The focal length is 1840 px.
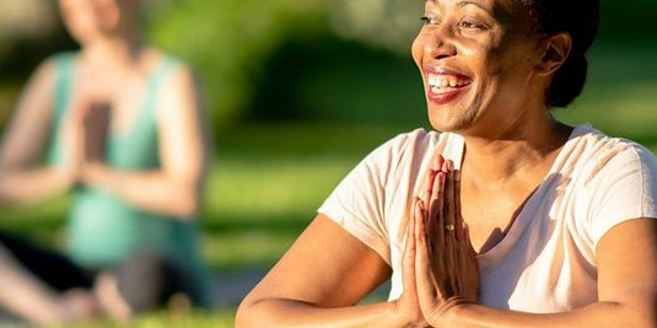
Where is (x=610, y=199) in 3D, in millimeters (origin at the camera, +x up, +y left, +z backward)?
(-73, -574, -3763)

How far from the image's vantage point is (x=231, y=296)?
9415 millimetres

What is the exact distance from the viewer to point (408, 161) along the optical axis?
4027 millimetres

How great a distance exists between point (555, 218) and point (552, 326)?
0.33 m

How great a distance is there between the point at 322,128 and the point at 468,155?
17317 mm

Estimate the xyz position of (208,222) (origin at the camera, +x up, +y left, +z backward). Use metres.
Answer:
(-0.43, 0.88, -13.46)

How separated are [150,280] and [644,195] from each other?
4958 millimetres

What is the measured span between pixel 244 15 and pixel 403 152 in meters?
16.2

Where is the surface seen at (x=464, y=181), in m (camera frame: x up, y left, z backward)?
(-0.04, -0.30, -4.04)

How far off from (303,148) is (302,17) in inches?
77.8

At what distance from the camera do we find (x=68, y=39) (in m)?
19.4

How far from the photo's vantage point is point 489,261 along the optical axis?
3861 mm

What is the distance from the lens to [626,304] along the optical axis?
3.58 meters

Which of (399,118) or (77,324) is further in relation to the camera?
(399,118)

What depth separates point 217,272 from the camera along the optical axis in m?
10.6

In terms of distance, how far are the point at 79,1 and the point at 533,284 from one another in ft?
15.7

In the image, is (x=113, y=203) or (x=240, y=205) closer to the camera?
(x=113, y=203)

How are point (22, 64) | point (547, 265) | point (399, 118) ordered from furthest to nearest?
point (399, 118) → point (22, 64) → point (547, 265)

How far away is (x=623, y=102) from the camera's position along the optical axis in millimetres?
26204

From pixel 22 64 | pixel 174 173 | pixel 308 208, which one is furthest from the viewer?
pixel 22 64

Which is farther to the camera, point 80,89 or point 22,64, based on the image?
point 22,64

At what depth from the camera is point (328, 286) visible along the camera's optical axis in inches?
158

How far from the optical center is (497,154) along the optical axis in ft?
13.1
